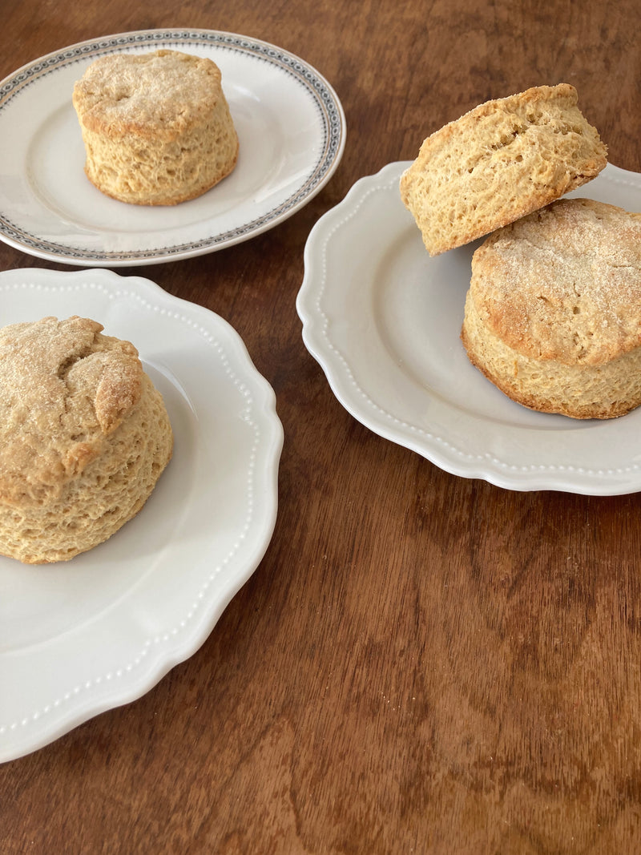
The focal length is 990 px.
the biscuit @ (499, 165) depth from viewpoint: 13.5 in.
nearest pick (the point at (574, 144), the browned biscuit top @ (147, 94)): The point at (574, 144).
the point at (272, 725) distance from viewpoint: 12.0 in.
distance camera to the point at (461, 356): 14.6 in.
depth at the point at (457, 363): 14.5 in.
